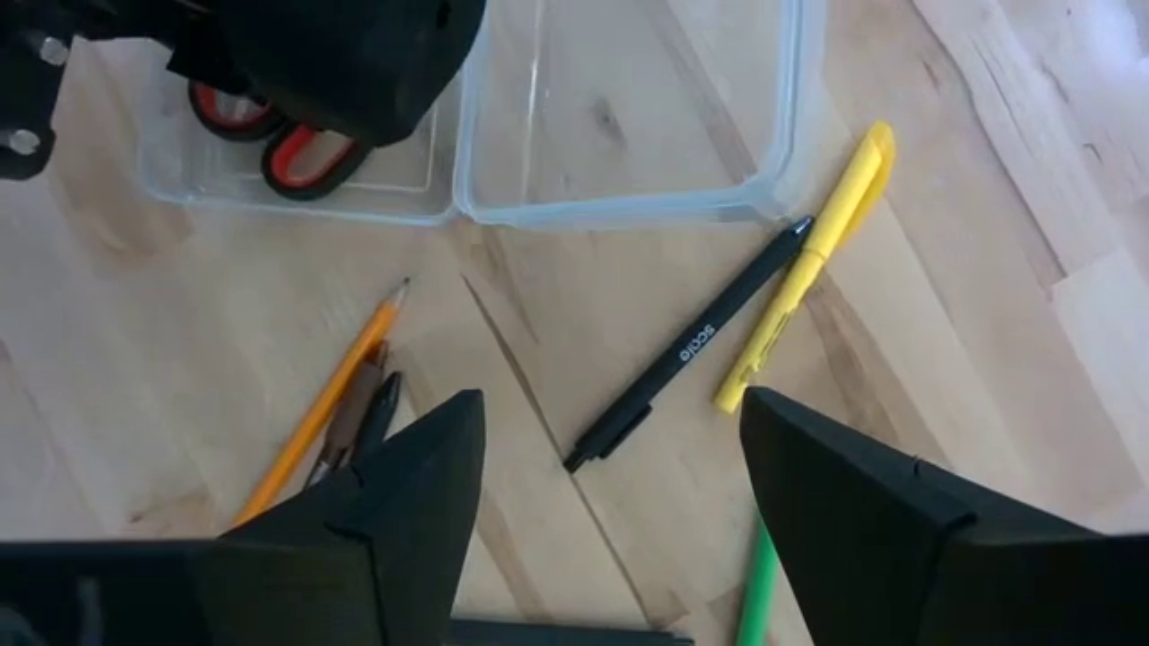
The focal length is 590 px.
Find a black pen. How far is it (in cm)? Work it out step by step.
Pixel: (692, 341)
Edges: (570, 470), (811, 224)
Span in the image = √((811 - 570)² + (470 - 224)²) = 344 px
Physical span ≈ 14.5 cm
Distance = focal length × physical span / span in the image = 590 × 14.5 / 344 = 24.9 cm
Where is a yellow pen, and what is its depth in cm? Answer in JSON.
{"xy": [810, 261], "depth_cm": 24.2}
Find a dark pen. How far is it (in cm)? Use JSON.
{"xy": [368, 417], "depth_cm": 23.6}
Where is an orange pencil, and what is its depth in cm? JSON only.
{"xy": [320, 411], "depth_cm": 23.5}
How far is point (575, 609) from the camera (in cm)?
24.1
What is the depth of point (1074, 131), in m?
0.256
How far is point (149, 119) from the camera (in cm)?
23.9
